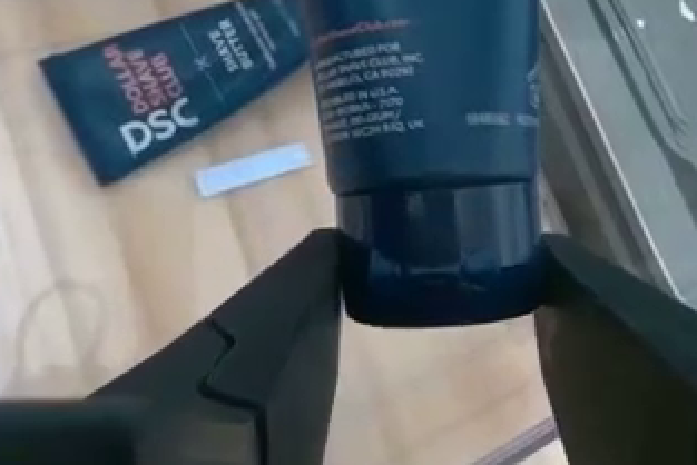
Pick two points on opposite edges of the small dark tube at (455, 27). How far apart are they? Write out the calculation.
Actual span ≈ 3.1 cm
Edge pixels: (310, 29), (537, 27)
Apparent span = √((537 - 310)² + (29 - 27)²) = 227 px
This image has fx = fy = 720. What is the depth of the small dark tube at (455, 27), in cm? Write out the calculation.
Distance from the camera = focal length × actual span / apparent span = 720 × 3.1 / 227 = 9.8 cm
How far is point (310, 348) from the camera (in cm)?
7.7
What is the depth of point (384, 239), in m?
0.10
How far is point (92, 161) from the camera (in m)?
0.22
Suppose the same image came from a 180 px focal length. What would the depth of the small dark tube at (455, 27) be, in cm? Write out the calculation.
Distance from the camera = focal length × actual span / apparent span = 180 × 3.1 / 227 = 2.5 cm
